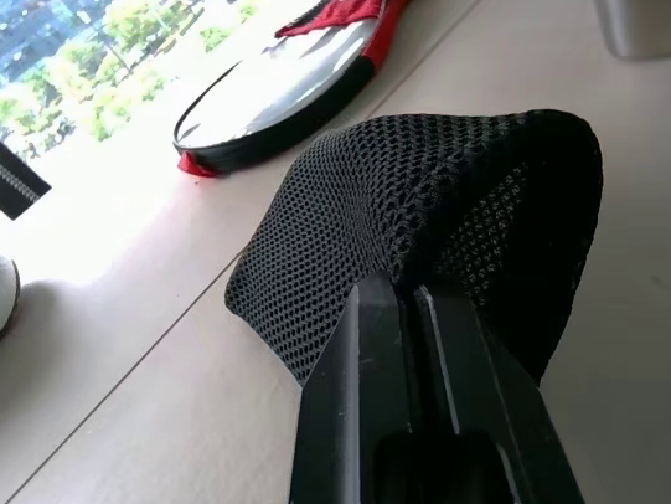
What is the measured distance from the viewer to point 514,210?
121mm

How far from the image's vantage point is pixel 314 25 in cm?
38.8

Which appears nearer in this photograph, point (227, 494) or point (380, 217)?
point (380, 217)

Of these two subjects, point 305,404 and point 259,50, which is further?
point 259,50

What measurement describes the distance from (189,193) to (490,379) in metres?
0.300

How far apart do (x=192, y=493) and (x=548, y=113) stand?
153mm

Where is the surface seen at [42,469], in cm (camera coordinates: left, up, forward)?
(12.5, -9.3, 21.5)

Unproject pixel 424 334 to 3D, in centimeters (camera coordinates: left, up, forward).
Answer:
(-1.2, -1.2, 7.0)

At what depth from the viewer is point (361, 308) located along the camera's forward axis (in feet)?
0.248

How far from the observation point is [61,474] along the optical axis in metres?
0.207

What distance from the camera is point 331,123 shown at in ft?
1.010

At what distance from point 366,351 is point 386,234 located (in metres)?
0.039

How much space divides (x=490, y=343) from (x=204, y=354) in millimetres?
166

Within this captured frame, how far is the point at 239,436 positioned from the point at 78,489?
0.258ft

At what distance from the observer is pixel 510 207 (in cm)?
12.1

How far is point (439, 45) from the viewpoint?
29.8 cm

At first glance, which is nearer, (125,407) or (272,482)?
(272,482)

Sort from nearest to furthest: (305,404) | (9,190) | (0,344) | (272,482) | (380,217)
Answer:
1. (305,404)
2. (380,217)
3. (272,482)
4. (0,344)
5. (9,190)

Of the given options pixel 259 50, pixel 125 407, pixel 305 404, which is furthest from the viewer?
pixel 259 50

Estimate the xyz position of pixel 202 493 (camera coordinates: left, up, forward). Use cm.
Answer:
(4.2, -7.7, 15.9)

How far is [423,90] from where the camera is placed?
0.271 meters

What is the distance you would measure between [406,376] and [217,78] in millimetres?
423

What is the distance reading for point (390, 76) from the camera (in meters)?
0.306
